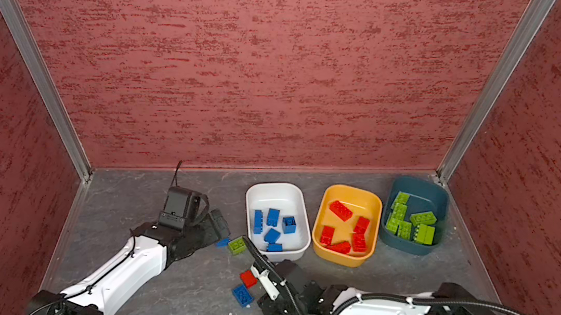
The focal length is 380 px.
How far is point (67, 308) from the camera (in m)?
0.478
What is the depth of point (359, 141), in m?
1.181
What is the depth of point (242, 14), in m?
0.871
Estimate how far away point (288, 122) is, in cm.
111.7
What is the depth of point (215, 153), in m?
1.222
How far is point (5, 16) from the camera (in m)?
0.861
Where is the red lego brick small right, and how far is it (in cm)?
(338, 207), 112.2 cm
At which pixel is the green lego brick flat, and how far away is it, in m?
(424, 218), 1.096 m
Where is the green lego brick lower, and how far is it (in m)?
(399, 214), 1.082 m
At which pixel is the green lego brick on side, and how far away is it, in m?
(425, 234), 1.044 m
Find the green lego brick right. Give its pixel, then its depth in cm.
(401, 206), 110.7 cm
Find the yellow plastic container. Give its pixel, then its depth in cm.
(347, 224), 109.7 cm
